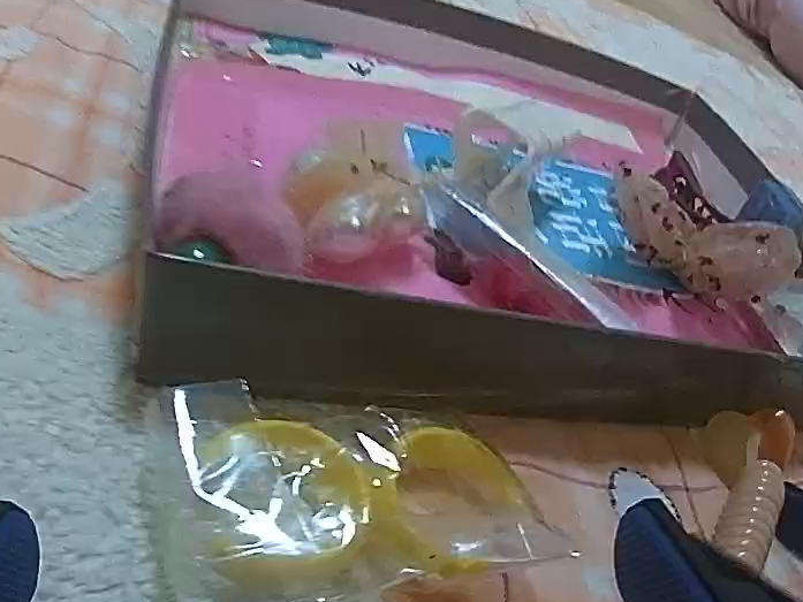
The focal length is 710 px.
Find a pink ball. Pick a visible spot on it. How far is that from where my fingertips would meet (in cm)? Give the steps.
Where the fingertips would meet: pixel (321, 501), depth ≈ 13.1 cm
Pink ball: pixel (236, 208), depth ≈ 16.9 cm
Forward = object depth - fingertip depth = 16.9 - 13.1 = 3.8 cm
Right of the fingertips ≈ -2.0 cm
Down from the fingertips ≈ -6.1 cm
Distance = sqrt(forward^2 + right^2 + down^2) = sqrt(3.8^2 + (-2.0)^2 + (-6.1)^2) = 7.5 cm
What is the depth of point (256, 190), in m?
0.174
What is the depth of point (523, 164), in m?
0.224
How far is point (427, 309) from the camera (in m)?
0.157
